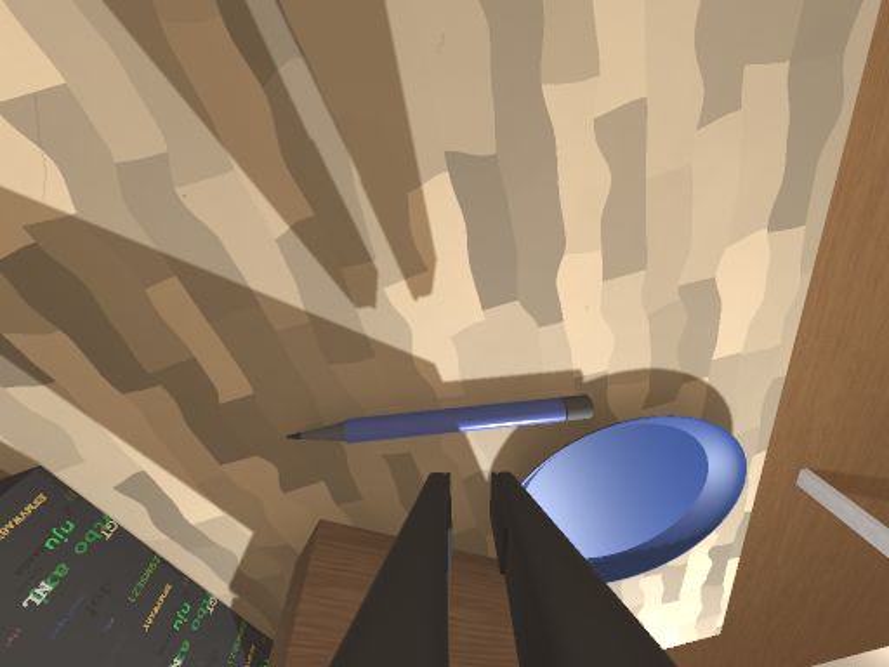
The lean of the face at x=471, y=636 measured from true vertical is 0 deg.
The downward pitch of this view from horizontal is 63 deg.
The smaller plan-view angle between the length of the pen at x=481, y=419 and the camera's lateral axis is 2 deg.
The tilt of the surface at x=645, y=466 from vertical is 90 deg.
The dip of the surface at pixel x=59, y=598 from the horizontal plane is 90 deg.
